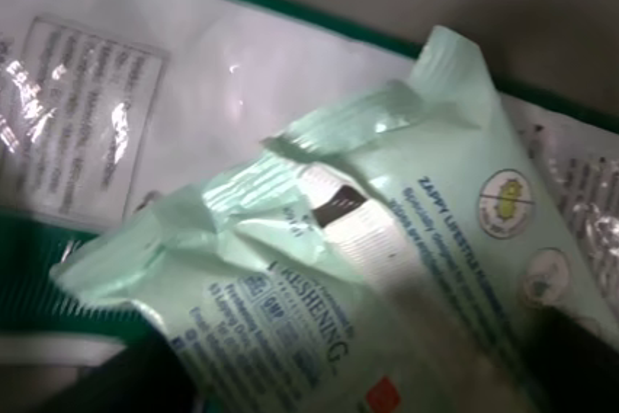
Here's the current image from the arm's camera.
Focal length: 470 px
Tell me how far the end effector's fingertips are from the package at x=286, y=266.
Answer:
0.029 metres
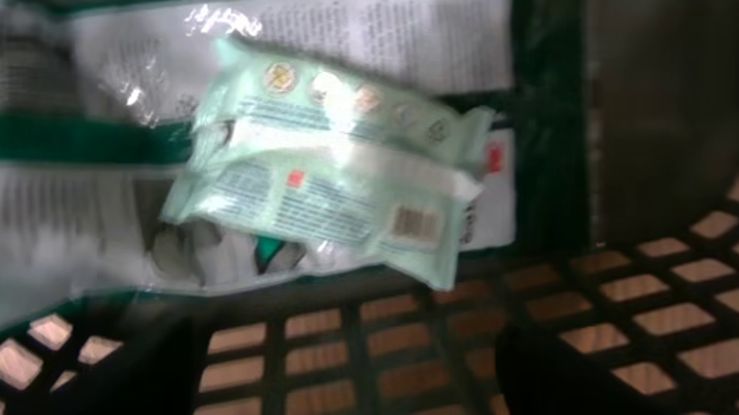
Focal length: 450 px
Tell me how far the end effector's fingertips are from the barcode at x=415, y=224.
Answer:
0.110 metres
